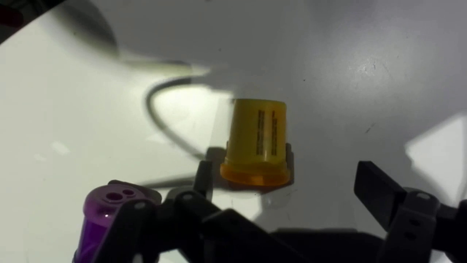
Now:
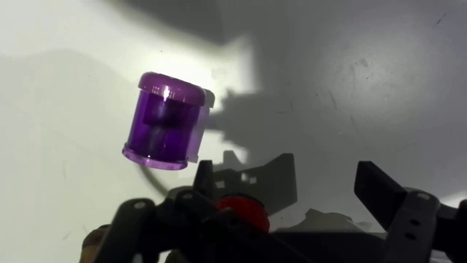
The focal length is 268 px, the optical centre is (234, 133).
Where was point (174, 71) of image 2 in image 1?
[121, 172]
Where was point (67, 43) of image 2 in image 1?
[20, 148]
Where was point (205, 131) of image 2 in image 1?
hidden
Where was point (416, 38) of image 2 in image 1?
[342, 143]
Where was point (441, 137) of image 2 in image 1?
[366, 226]
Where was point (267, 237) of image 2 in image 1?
on the gripper
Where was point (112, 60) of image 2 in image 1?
[63, 163]
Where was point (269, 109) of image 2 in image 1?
hidden
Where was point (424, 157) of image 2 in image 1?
hidden
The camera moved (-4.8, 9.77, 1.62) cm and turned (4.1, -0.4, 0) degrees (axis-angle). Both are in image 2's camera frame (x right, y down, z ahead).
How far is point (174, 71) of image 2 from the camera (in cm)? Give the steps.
Match in image 1: (121, 172)
Lens distortion: small
Without the rotation = (121, 172) rotated by (-4.1, 0.4, 0) degrees = (122, 192)
Parallax in y = 192 − 71 = 121 px
Pixels from centre = 192 − 133 = 59 px
Depth = (focal length × move down − pixels from centre × move ahead) ÷ parallax = (268 × 9.77 − 59 × 1.62) ÷ 121 = (2618.36 − 95.58) ÷ 121 = 2522.78 ÷ 121 = 20.8 cm
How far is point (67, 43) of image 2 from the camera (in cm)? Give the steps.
Match in image 1: (20, 148)
Lens distortion: small
Without the rotation = (20, 148) rotated by (-4.1, 0.4, 0) degrees = (22, 167)
Parallax in y = 167 − 43 = 124 px
Pixels from centre = 167 − 133 = 34 px
Depth = (focal length × move down − pixels from centre × move ahead) ÷ parallax = (268 × 9.77 − 34 × 1.62) ÷ 124 = (2618.36 − 55.08) ÷ 124 = 2563.28 ÷ 124 = 20.7 cm
